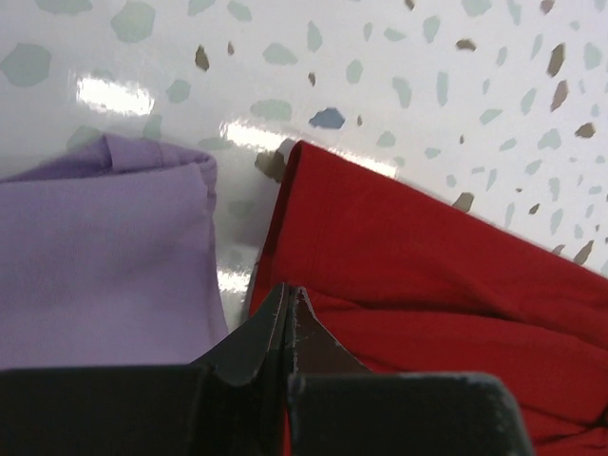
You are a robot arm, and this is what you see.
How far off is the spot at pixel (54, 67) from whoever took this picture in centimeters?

approximately 15.1cm

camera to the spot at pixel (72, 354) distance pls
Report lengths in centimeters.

approximately 15.7cm

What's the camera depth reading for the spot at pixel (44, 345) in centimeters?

approximately 15.2cm

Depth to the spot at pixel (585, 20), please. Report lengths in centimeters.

approximately 24.0cm

